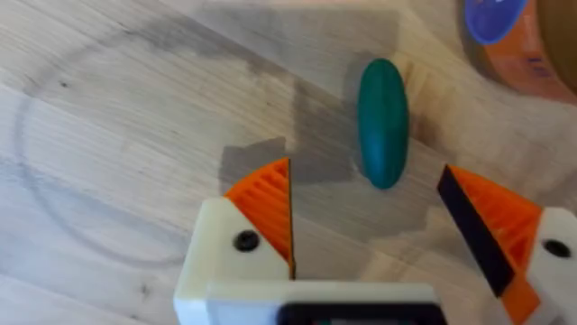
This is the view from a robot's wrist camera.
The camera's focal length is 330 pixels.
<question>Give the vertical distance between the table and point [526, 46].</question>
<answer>0.063 metres.</answer>
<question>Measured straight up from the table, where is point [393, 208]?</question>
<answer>0.000 metres.</answer>
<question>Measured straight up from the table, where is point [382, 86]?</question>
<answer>0.026 metres.</answer>
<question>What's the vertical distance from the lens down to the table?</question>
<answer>0.233 metres.</answer>
